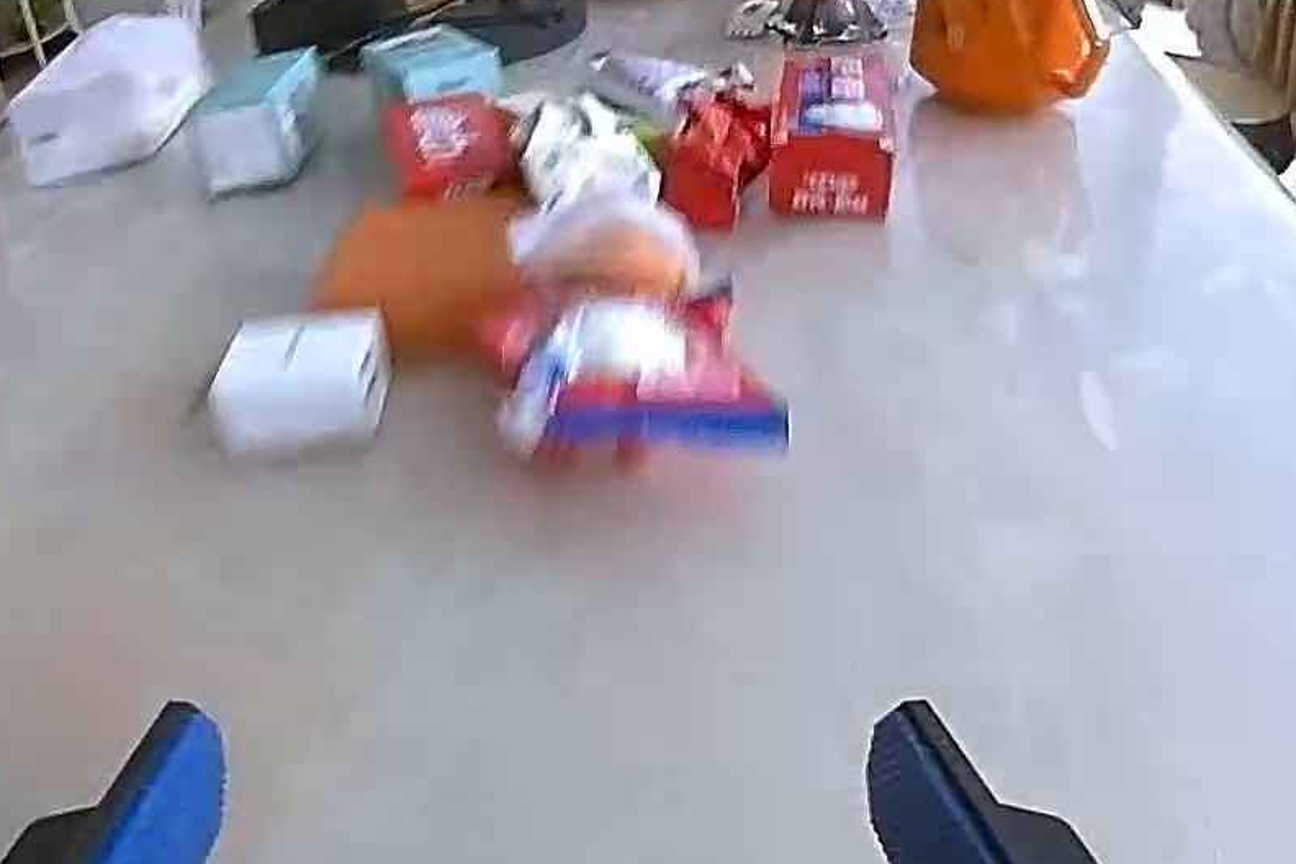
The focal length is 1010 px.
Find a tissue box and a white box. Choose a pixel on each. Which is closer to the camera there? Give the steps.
Tissue box: pixel (247, 126), depth ≈ 44.7 cm
White box: pixel (301, 377), depth ≈ 27.8 cm
Depths: 27.8 < 44.7
Answer: white box
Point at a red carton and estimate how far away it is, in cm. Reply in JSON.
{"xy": [838, 112], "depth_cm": 36.2}
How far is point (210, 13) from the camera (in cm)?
156.5
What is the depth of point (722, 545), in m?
0.24
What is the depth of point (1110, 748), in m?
0.17
